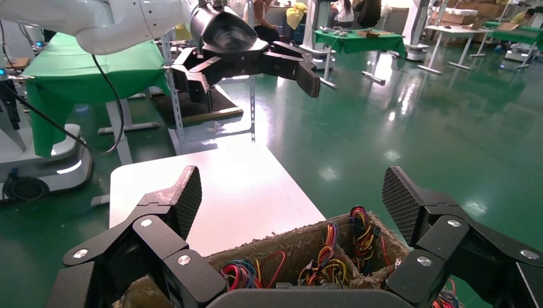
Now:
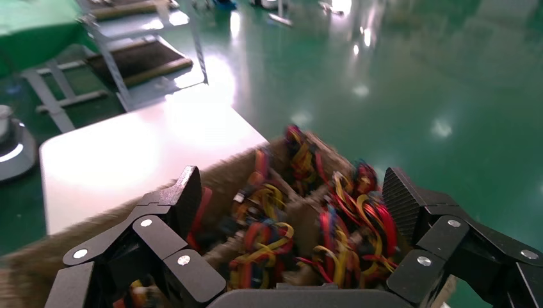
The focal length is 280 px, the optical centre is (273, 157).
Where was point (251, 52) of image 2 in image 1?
[293, 106]
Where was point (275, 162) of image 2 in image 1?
[337, 235]
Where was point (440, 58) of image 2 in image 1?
[479, 139]
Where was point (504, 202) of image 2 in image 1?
out of view
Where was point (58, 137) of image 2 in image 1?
[123, 167]
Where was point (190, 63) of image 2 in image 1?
[241, 112]
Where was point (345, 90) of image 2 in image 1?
[378, 155]
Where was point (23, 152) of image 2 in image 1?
[80, 167]
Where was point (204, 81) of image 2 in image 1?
[251, 131]
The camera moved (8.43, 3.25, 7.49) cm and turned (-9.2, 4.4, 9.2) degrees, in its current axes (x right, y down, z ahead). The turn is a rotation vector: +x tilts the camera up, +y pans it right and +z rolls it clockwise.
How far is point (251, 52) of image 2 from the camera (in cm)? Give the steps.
Match in image 1: (293, 106)
Lens distortion: small
Without the rotation = (293, 106) rotated by (9.2, -4.4, -9.2) degrees = (259, 57)
Disparity in x = 259 - 251 = 8 px, too small to triangulate
Depth ≈ 300.0 cm
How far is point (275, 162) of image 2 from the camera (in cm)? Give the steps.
Match in image 1: (337, 235)
Lens distortion: small
Without the rotation = (337, 235) rotated by (9.2, -4.4, -9.2) degrees = (321, 179)
Disparity in x = 321 - 275 = 46 px
Pixels from centre = 321 - 273 = 48 px
Depth = (focal length * move right - pixels from centre * move ahead) / disparity = (280 * 8.43 - 48 * 7.49) / 46 = (2360.4 - 359.52) / 46 = 2000.88 / 46 = 43.5 cm
